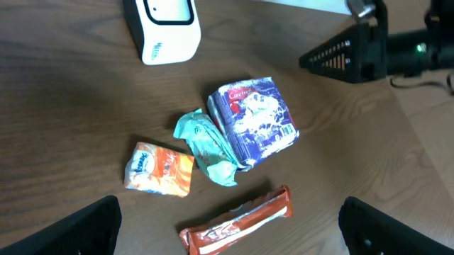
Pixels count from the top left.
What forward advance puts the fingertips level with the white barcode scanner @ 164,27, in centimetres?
26.4
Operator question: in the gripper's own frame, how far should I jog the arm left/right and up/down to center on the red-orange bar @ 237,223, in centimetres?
right 1.2 and down 16.6
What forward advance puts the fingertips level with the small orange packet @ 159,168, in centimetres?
15.0
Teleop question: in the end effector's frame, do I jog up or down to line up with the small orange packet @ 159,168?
down
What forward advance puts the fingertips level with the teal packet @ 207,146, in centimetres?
20.0
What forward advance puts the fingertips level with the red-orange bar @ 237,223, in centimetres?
13.8
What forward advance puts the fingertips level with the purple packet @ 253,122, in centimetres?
22.8
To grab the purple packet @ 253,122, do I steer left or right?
right
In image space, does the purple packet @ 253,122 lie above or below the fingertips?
above
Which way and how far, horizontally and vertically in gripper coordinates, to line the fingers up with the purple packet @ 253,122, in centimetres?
right 3.5 and down 6.6
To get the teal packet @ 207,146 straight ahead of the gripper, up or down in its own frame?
down
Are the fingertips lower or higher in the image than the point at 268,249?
higher
